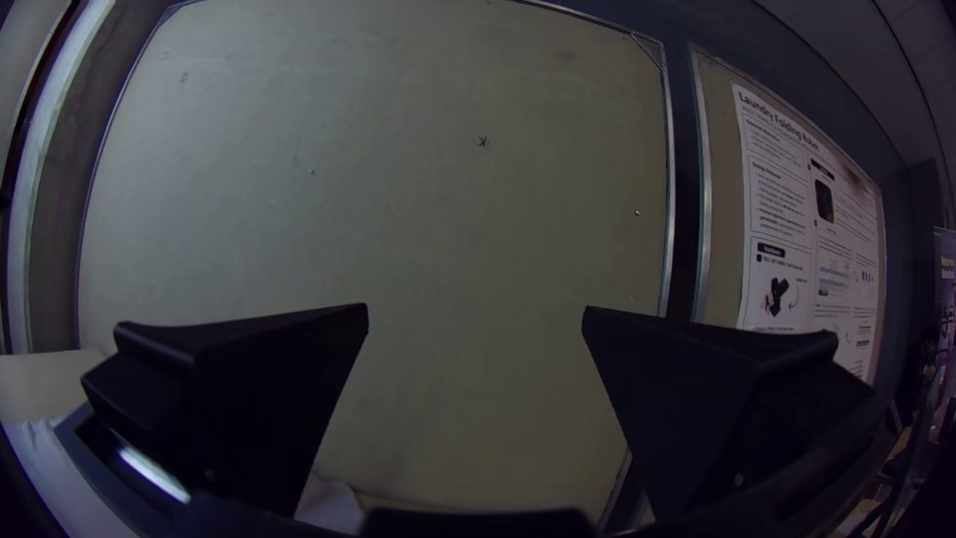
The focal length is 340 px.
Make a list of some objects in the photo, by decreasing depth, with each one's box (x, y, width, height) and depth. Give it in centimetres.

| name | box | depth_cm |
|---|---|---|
| beige bulletin board | [79, 0, 593, 521] | 57.5 |
| beige bulletin board | [693, 51, 192, 332] | 55.0 |

